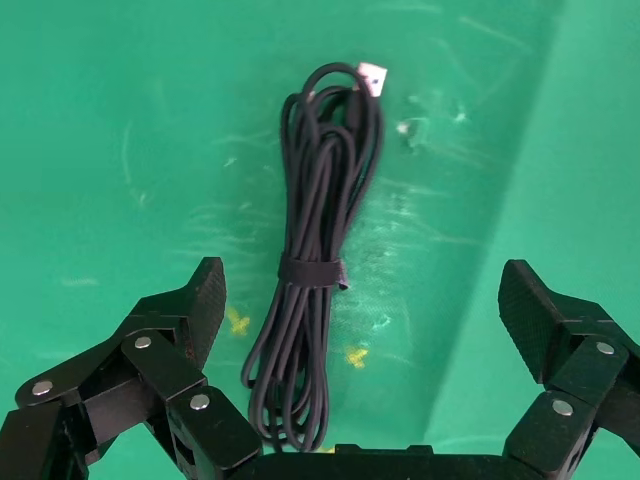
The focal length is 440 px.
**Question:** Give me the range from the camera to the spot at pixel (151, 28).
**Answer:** Roughly 20.9cm.

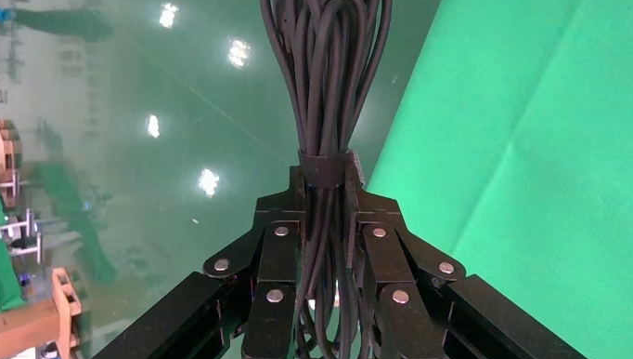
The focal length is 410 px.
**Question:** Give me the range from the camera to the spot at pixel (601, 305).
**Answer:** Roughly 32.6cm.

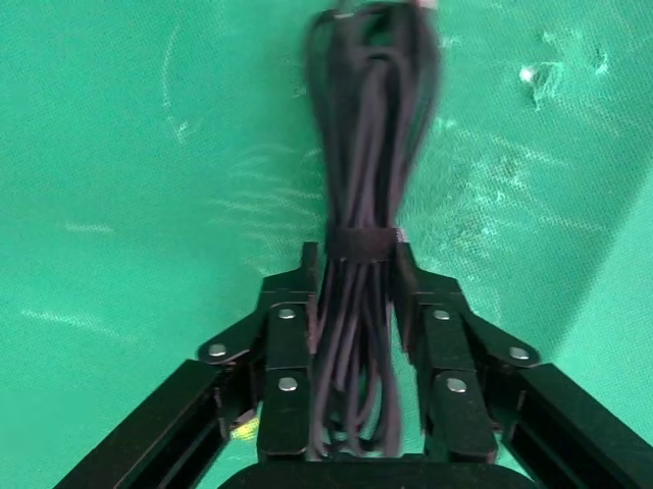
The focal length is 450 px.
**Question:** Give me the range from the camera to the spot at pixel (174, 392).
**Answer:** Roughly 9.2cm.

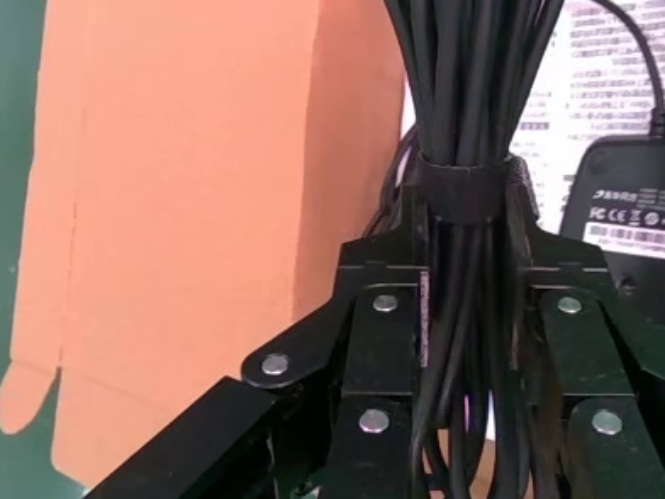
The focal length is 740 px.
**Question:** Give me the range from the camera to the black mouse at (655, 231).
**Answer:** Roughly 19.8cm.

